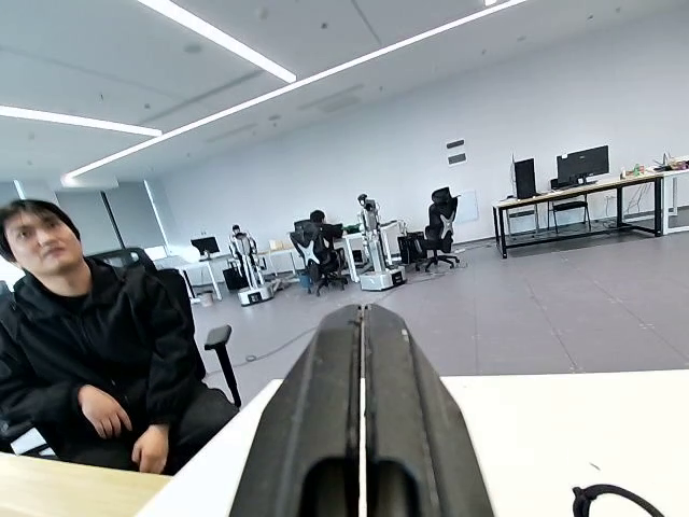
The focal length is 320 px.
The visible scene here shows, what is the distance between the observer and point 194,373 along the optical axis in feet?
3.399

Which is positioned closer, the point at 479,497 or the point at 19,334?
the point at 479,497

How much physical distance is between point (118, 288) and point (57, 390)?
0.305 meters

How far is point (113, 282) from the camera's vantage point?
97.3 cm

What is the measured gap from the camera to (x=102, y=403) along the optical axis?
855 millimetres

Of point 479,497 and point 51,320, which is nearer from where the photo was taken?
point 479,497

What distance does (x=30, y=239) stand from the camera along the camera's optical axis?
0.840m

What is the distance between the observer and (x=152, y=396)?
93.8 cm

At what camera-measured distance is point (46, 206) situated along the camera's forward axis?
0.883 m

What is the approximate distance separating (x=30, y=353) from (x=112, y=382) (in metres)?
0.210

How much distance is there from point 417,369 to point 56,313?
116.5cm

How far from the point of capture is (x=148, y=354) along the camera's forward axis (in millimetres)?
981

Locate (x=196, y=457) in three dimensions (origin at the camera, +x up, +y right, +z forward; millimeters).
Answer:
(-246, -228, 468)

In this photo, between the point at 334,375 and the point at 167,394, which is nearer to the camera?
the point at 334,375

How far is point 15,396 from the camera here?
2.781ft

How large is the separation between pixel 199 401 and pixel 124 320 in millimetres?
324

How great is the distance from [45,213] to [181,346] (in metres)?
0.498

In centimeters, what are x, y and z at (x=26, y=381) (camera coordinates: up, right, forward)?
(-25.9, -88.6, 86.6)

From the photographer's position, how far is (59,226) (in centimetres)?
88.2

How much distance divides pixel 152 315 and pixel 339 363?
1.111 m

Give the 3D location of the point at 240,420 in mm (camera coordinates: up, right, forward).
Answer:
(-234, -199, 565)
